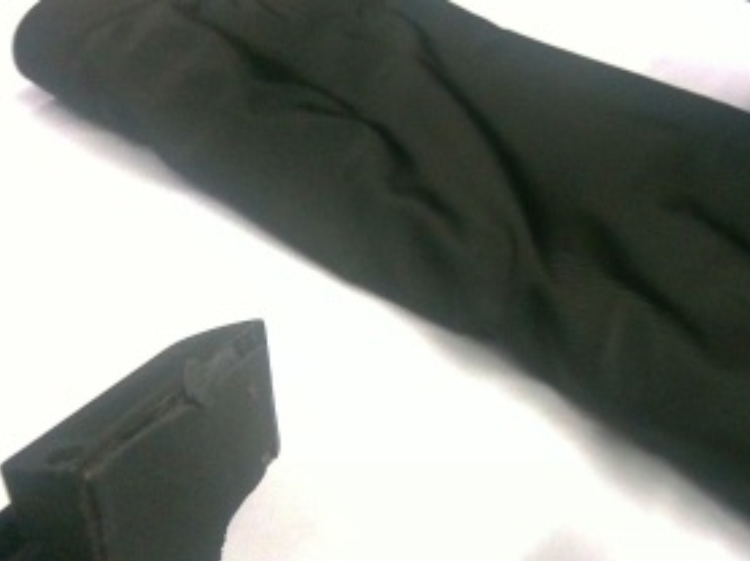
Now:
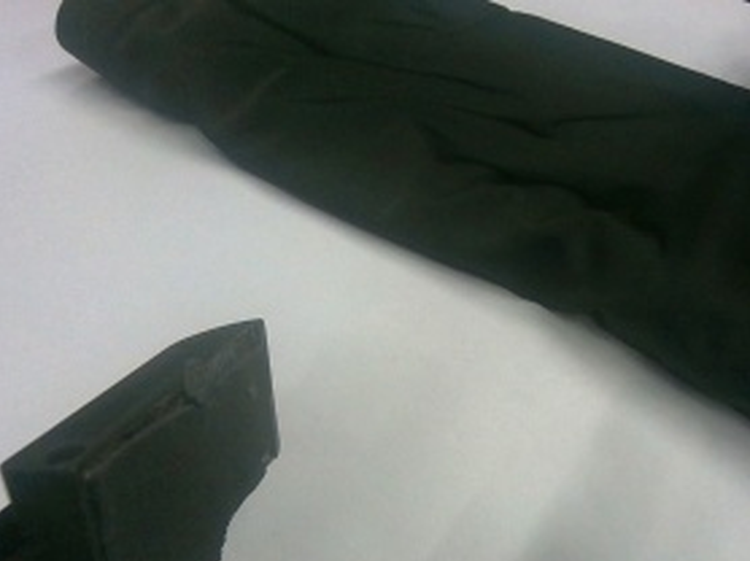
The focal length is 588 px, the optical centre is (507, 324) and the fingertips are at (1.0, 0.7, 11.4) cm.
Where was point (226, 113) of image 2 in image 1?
[184, 133]
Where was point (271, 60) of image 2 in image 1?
[234, 78]
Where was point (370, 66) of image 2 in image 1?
[340, 83]
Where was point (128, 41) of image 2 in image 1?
[83, 61]
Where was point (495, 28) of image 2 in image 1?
[473, 44]
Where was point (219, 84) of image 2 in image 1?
[178, 104]
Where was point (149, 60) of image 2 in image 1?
[105, 81]
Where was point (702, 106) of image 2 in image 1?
[691, 135]
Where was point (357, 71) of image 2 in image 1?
[325, 89]
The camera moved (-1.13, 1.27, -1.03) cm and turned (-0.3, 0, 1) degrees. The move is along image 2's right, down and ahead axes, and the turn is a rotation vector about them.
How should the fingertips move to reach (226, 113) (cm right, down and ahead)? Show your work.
Match in image 1: (184, 133)
Lens distortion: small
Without the rotation = (184, 133) rotated by (0.3, 0, -1) degrees = (180, 135)
Shift in x = 180 - 226 = -46 px
Pixels from centre = 180 - 507 = -327 px
Depth = (focal length * move right - pixels from centre * move ahead) / shift = (588 * (-1.13) - (-327) * (-1.03)) / (-46) = (-664.44 - 336.81) / (-46) = -1001.25 / (-46) = 21.8 cm
Right of the camera ~ -10.5 cm
Down from the camera ~ -7.9 cm
From the fingertips = (right, down, depth) - fingertips = (-10.5, -7.9, 21.8) - (1.0, 0.7, 11.4) = (-11.5, -8.6, 10.4) cm
Would closing now pinch that exact spot? no
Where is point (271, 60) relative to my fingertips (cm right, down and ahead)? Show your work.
Match in image 1: (234, 78)
Lens distortion: small
Without the rotation = (234, 78) rotated by (0.3, 0, -1) degrees = (229, 79)
Shift in x = 229 - 271 = -42 px
Pixels from centre = 229 - 507 = -278 px
Depth = (focal length * move right - pixels from centre * move ahead) / shift = (588 * (-1.13) - (-278) * (-1.03)) / (-42) = (-664.44 - 286.34) / (-42) = -950.78 / (-42) = 22.6 cm
Right of the camera = (x - centre x) * depth / focal length = (271 - 507) * 22.6 / 588 = -9.1 cm
Down from the camera = (y - centre y) * depth / focal length = (60 - 324) * 22.6 / 588 = -10.1 cm
From the fingertips = (right, down, depth) - fingertips = (-9.1, -10.1, 22.6) - (1.0, 0.7, 11.4) = (-10.1, -10.8, 11.2) cm
Would closing now pinch that exact spot? no
